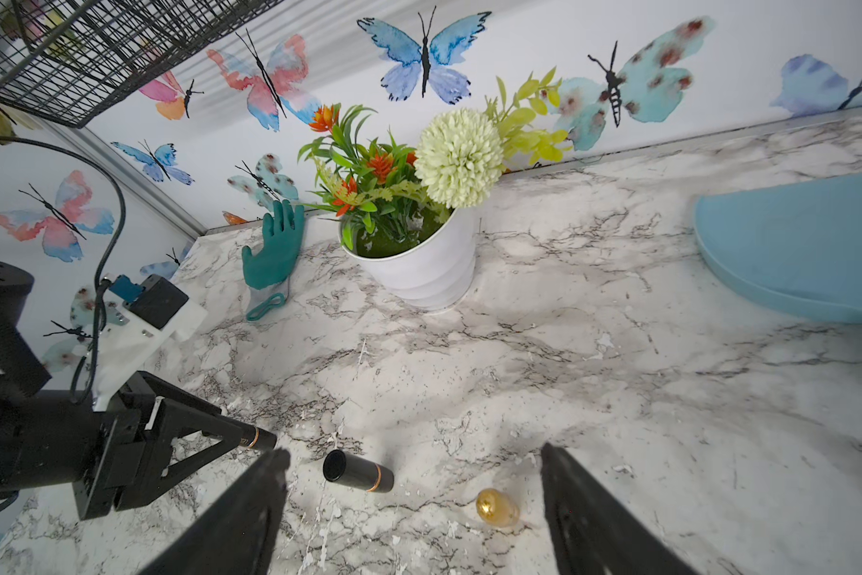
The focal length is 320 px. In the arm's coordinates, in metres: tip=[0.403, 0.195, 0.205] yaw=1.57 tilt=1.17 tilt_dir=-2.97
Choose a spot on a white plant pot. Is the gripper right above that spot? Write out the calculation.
White plant pot: at (429, 274)
Spot straight below the gripper: (488, 514)
Gap right in the image: about -0.023 m
Gap up in the image: about 0.166 m
Image right, in the arm's axes = (cos(yaw), sin(yaw)) = (cos(1.57), sin(1.57)) = (0.001, 1.000)
Image up, in the arm's axes = (-sin(yaw), cos(yaw)) = (-1.000, 0.001)
Move = gap right * image right + gap up * image up = -0.023 * (0.001, 1.000) + 0.166 * (-1.000, 0.001) = (-0.166, -0.023) m
Target = tip + move = (0.403, 0.195) + (-0.166, -0.023) = (0.237, 0.172) m
Distance to move = sqrt((-0.166)^2 + (-0.023)^2) = 0.168 m
Lined up (within 0.02 m)? 0.168 >= 0.02, so no
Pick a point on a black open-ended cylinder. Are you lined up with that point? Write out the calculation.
Black open-ended cylinder: at (349, 470)
Spot straight below the gripper: (488, 514)
Gap right in the image: about -0.094 m
Gap up in the image: about 0.027 m
Image right, in the arm's axes = (cos(yaw), sin(yaw)) = (cos(1.57), sin(1.57)) = (0.001, 1.000)
Image up, in the arm's axes = (-sin(yaw), cos(yaw)) = (-1.000, 0.001)
Move = gap right * image right + gap up * image up = -0.094 * (0.001, 1.000) + 0.027 * (-1.000, 0.001) = (-0.027, -0.094) m
Target = tip + move = (0.403, 0.195) + (-0.027, -0.094) = (0.376, 0.101) m
Distance to move = sqrt((-0.027)^2 + (-0.094)^2) = 0.098 m
Lined up (within 0.02 m)? 0.098 >= 0.02, so no
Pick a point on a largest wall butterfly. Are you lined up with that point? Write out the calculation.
Largest wall butterfly: at (425, 58)
Spot straight below the gripper: (488, 514)
Gap right in the image: about 0.008 m (as if seen from straight overhead; perspective puts the point's pixel left of the landing spot)
Gap up in the image: about 0.397 m
Image right, in the arm's axes = (cos(yaw), sin(yaw)) = (cos(1.57), sin(1.57)) = (0.001, 1.000)
Image up, in the arm's axes = (-sin(yaw), cos(yaw)) = (-1.000, 0.001)
Move = gap right * image right + gap up * image up = 0.008 * (0.001, 1.000) + 0.397 * (-1.000, 0.001) = (-0.397, 0.008) m
Target = tip + move = (0.403, 0.195) + (-0.397, 0.008) = (0.006, 0.203) m
Distance to move = sqrt((-0.397)^2 + 0.008^2) = 0.397 m
Lined up (within 0.02 m)? 0.397 >= 0.02, so no
